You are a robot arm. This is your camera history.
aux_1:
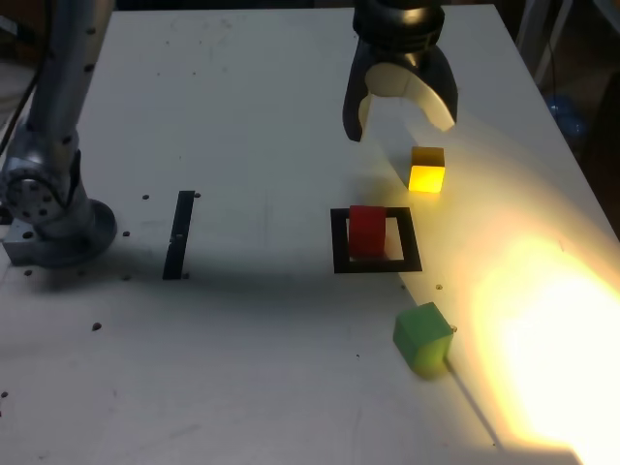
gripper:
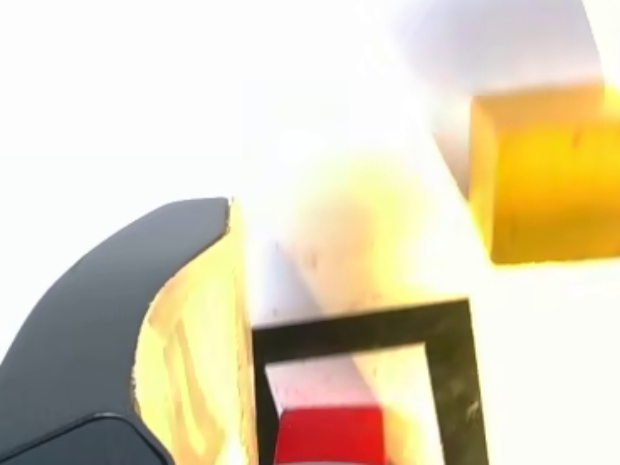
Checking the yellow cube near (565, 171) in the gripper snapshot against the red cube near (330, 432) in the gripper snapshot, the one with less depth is the yellow cube.
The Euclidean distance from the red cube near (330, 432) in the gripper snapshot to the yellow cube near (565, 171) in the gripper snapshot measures 5.1 inches.
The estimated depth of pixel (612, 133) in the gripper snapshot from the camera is 6.7 inches.
